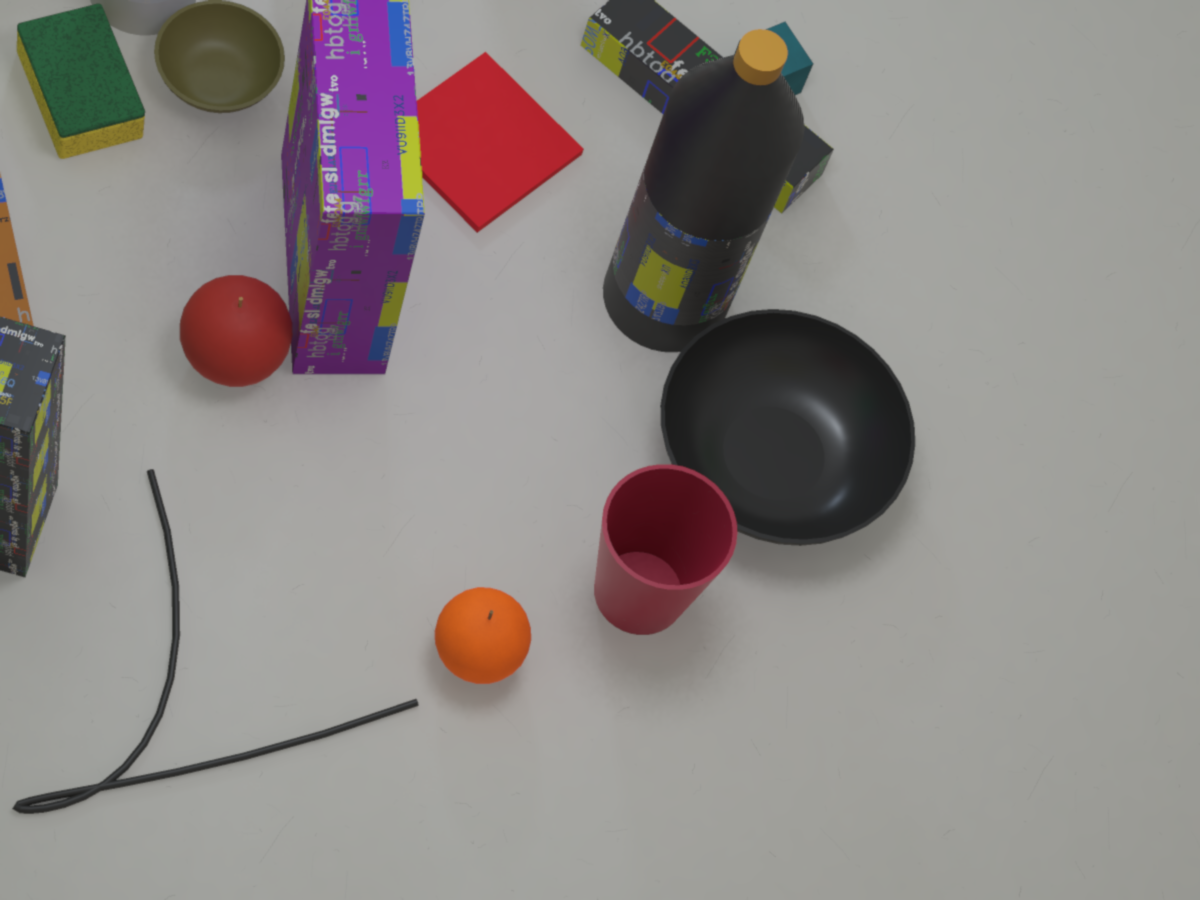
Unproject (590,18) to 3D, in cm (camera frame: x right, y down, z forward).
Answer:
(-0.7, -30.4, 225.3)

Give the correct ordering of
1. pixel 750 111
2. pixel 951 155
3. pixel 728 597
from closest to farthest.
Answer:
pixel 750 111 → pixel 728 597 → pixel 951 155

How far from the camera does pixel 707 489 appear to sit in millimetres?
2034

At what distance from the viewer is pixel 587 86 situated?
2.272 metres

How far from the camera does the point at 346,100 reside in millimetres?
1978

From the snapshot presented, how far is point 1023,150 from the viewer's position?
231.3cm

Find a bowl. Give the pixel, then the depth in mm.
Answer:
(790, 424), 2175 mm

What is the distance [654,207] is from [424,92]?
0.266 metres

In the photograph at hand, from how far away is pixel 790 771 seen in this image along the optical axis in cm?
206.7

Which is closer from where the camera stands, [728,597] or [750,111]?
[750,111]

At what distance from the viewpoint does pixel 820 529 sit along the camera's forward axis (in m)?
2.127

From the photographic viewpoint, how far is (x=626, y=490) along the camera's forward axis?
2033mm

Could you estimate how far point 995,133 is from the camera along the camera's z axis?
2.315 meters

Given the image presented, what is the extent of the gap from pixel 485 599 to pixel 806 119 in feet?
1.575

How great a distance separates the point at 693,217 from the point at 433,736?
369 millimetres

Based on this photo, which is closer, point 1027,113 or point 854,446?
point 854,446

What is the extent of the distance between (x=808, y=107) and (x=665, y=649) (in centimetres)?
44.2

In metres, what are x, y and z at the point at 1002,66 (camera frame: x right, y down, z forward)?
(0.295, -0.281, 2.342)
